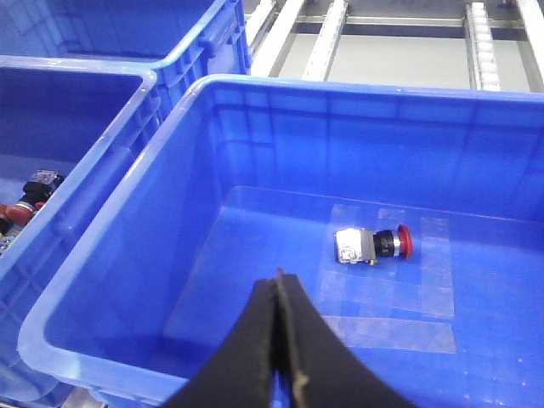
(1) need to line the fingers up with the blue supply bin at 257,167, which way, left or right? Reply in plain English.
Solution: Left, that's it.
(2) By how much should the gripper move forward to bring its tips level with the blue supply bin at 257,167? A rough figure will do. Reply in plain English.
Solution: I'd say 404 mm.
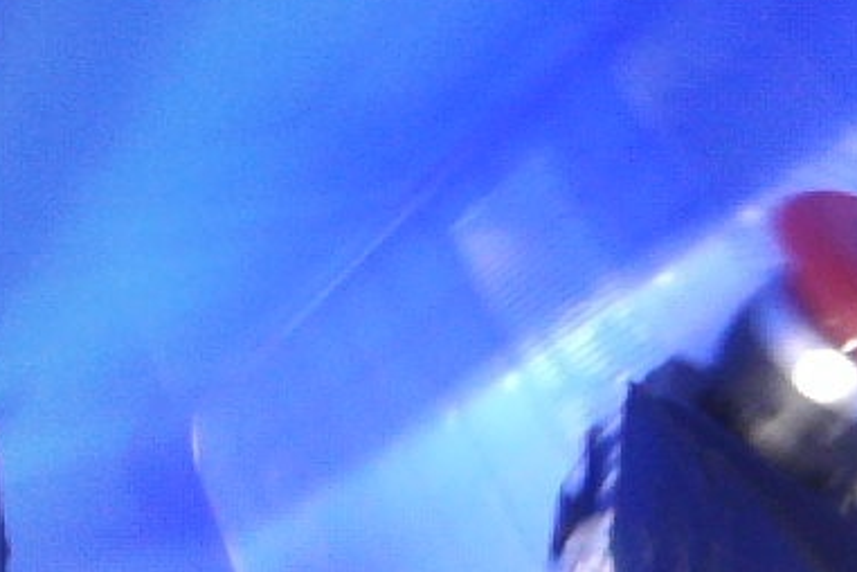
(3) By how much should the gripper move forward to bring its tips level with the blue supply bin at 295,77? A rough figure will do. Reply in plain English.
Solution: I'd say 77 mm.
